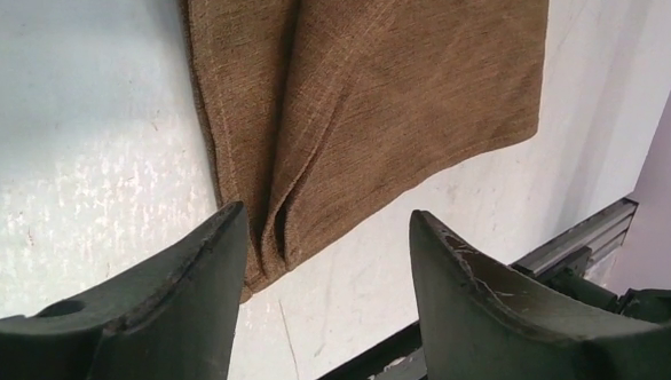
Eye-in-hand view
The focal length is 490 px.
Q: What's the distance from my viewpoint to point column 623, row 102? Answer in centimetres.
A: ~54.9cm
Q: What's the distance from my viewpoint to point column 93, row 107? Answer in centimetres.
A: ~15.3cm
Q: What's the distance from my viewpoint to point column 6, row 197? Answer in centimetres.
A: ~14.5cm
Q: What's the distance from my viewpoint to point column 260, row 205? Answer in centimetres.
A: ~21.0cm
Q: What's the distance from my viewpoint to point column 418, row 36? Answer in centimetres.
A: ~24.3cm
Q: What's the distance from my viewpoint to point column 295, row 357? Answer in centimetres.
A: ~28.5cm
